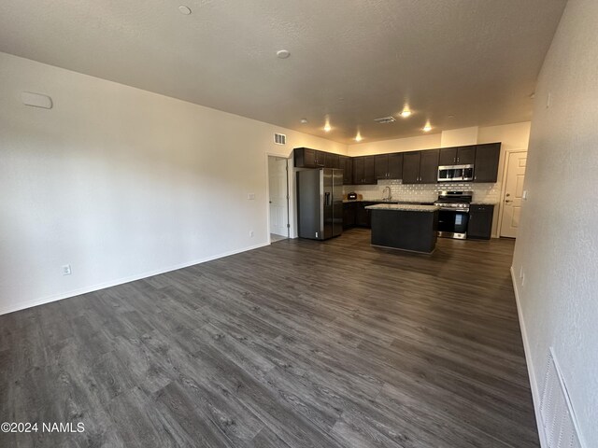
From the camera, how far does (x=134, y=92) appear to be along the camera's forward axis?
3.50 m

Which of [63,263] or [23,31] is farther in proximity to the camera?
[63,263]

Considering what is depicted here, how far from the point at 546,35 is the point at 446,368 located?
3302 millimetres

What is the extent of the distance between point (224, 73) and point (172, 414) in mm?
3559

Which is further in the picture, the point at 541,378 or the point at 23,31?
the point at 23,31

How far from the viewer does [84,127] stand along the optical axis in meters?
3.12

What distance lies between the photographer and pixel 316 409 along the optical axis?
4.97 ft

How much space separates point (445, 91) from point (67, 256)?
5918 mm

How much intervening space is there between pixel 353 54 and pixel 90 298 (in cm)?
444

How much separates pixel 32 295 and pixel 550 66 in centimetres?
632

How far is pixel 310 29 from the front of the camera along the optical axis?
2.23 metres

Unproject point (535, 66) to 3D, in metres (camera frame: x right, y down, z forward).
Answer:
(2.95, -1.96, 2.93)

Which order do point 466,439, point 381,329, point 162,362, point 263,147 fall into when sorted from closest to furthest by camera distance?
point 466,439
point 162,362
point 381,329
point 263,147

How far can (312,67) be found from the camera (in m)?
2.90

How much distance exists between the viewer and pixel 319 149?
7.12 metres

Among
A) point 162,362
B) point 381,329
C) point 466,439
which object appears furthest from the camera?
point 381,329

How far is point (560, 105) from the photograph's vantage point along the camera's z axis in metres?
1.83

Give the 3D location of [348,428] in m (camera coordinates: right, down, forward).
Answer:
(0.29, 1.21, 1.39)

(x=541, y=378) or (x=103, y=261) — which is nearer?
(x=541, y=378)

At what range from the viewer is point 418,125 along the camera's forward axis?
579cm

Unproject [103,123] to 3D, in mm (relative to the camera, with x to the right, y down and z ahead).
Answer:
(-2717, -1394, 3258)

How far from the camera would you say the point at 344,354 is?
2.01m

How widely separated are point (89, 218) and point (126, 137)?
4.19ft
